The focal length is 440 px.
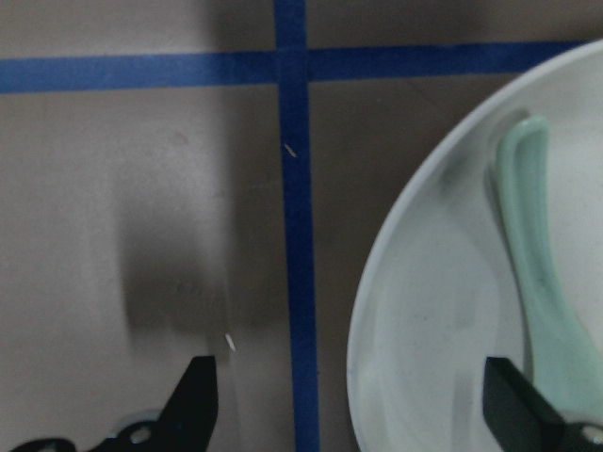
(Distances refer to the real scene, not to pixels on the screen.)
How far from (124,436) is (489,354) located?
0.504 feet

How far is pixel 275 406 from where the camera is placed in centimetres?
18.5

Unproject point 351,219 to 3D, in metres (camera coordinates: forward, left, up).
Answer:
(0.168, -0.016, 0.002)

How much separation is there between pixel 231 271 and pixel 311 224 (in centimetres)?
3.5

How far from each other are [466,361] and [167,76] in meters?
0.165

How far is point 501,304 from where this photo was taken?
0.187 meters

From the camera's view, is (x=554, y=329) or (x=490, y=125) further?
(x=554, y=329)

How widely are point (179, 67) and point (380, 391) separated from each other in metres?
0.151

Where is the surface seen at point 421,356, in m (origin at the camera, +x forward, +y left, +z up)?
(0.188, -0.048, -0.056)

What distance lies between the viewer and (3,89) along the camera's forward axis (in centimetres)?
14.1

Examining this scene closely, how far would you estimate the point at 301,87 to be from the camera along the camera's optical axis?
6.04 inches

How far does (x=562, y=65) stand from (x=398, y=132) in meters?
0.059

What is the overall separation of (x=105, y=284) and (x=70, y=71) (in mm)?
75

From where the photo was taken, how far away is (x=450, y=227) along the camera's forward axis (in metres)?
0.174

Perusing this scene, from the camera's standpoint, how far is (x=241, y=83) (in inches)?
5.93

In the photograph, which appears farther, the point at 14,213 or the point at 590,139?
the point at 590,139

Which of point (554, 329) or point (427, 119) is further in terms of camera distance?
point (554, 329)

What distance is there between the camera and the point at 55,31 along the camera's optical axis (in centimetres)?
13.9

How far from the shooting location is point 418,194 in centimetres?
16.9

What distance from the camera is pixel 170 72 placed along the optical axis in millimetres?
147

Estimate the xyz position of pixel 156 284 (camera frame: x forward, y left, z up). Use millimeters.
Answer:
(165, 57, -22)
